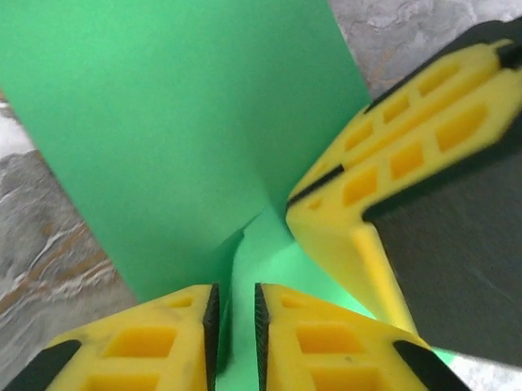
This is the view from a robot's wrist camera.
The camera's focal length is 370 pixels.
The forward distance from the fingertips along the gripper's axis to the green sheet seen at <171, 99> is 1.1 in.
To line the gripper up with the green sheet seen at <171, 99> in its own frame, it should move 0.7 in left and 1.8 in up.
